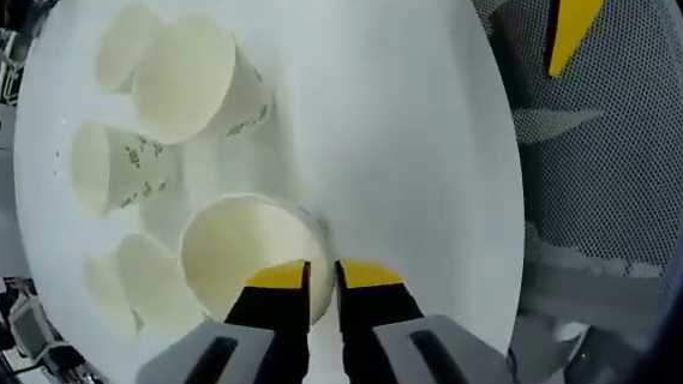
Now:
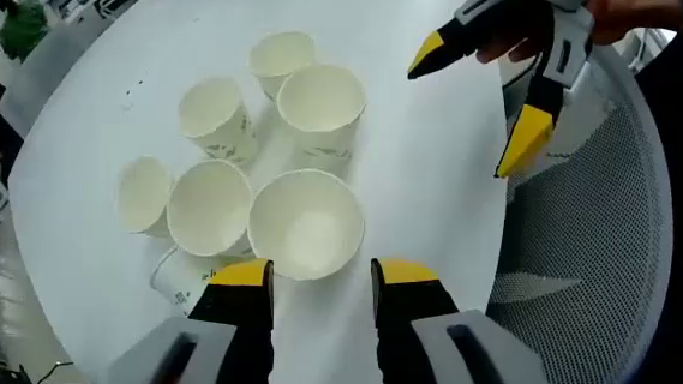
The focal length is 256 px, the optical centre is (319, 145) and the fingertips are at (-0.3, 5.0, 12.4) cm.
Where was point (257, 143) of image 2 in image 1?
[170, 153]
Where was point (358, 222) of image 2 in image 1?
[305, 225]
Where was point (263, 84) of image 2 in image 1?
[125, 95]
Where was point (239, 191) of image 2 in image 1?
[164, 263]
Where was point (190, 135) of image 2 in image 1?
[95, 211]
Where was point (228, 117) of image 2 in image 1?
[108, 171]
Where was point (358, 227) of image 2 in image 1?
[309, 229]
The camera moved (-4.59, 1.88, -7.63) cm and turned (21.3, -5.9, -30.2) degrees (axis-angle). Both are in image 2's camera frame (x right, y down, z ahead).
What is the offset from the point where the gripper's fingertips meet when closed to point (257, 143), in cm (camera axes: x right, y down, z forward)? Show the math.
Match in image 1: (170, 153)
Lens distortion: too large to triangulate
Depth by eye ≈ 28.2 cm
Right of the camera ≈ -7.0 cm
Down from the camera ≈ -0.3 cm
From the fingertips = (right, down, depth) − fingertips = (-7.0, -0.3, 28.2) − (-0.3, 5.0, 12.4) = (-6.7, -5.3, 15.8) cm
Between the fingers? no
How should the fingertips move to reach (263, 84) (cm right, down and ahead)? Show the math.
Match in image 1: (125, 95)
Lens distortion: too large to triangulate
Depth by eye ≈ 24.8 cm
Right of the camera ≈ -5.6 cm
Down from the camera ≈ -6.1 cm
From the fingertips = (right, down, depth) − fingertips = (-5.6, -6.1, 24.8) − (-0.3, 5.0, 12.4) = (-5.3, -11.1, 12.4) cm
Between the fingers? no
